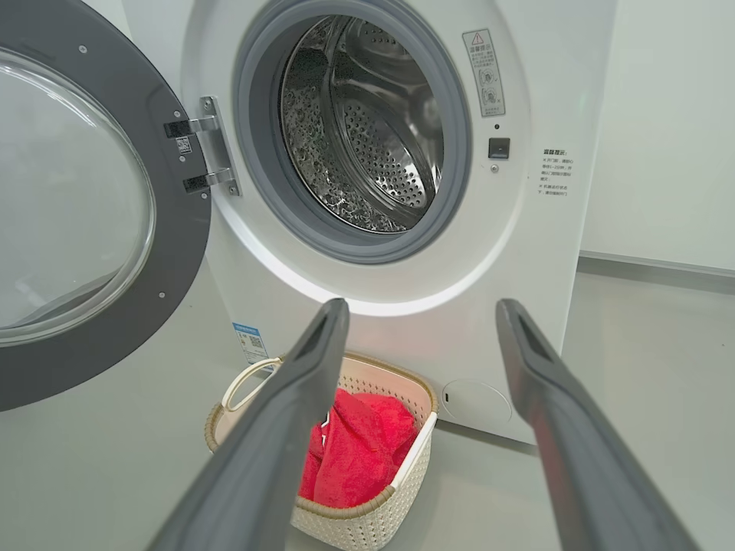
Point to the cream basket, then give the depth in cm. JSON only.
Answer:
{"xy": [370, 522], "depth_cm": 39.8}

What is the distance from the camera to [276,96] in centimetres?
53.6

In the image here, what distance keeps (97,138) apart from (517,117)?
16.94 inches

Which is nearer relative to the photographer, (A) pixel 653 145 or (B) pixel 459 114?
(B) pixel 459 114

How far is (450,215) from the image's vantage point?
43.3 centimetres

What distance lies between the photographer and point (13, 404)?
0.41 m

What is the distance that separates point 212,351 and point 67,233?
511mm

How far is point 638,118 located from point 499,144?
608mm

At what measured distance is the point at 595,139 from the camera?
1.021ft

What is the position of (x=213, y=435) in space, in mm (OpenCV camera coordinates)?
(-190, 199, 485)

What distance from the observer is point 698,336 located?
28.41 inches

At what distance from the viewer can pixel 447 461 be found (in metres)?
0.56

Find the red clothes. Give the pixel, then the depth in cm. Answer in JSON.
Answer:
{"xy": [358, 449], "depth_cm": 45.7}

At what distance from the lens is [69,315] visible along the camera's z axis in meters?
0.43

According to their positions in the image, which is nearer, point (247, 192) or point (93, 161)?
point (93, 161)

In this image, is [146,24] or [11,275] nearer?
[11,275]

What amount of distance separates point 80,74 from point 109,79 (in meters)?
0.03

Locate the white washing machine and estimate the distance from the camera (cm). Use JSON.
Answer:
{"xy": [392, 299], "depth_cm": 53.4}

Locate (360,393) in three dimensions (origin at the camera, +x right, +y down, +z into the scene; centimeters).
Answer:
(-1.0, 18.4, 59.2)

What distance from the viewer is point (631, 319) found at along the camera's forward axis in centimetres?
79.4
